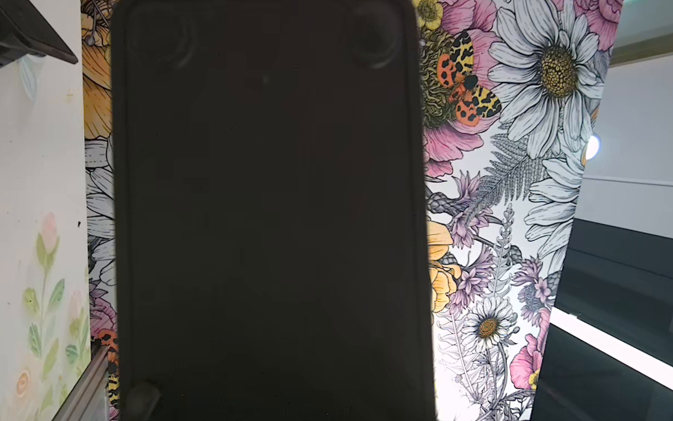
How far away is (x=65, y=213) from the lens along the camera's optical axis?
456mm

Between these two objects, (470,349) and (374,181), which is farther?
(470,349)

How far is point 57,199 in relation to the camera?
1.422 ft

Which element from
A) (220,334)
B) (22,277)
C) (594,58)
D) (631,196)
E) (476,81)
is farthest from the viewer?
(631,196)

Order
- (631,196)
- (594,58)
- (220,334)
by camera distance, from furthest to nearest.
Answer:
(631,196)
(594,58)
(220,334)

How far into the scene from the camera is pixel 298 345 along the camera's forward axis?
0.079m

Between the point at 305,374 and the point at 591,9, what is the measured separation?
95.3 cm

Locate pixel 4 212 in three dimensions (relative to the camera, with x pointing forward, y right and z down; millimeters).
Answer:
(323, -322, 2)

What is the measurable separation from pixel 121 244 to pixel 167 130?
2.5cm

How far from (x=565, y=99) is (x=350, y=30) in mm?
873

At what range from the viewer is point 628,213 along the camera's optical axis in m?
1.985

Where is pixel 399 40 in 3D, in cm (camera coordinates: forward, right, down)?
(9.0, 1.3, -3.6)

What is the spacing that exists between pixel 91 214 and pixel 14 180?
260 millimetres

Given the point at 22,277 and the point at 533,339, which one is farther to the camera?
the point at 533,339

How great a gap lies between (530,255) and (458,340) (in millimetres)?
230

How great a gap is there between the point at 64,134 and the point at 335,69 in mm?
509

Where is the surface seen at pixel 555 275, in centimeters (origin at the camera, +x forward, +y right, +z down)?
(89.6, 47.6, 13.7)

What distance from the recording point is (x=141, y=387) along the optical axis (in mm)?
73

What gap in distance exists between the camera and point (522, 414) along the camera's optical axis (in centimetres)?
94.3

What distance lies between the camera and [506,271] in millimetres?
855

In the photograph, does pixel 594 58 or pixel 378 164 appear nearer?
pixel 378 164

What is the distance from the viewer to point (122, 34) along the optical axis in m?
0.077

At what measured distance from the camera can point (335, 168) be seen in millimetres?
85
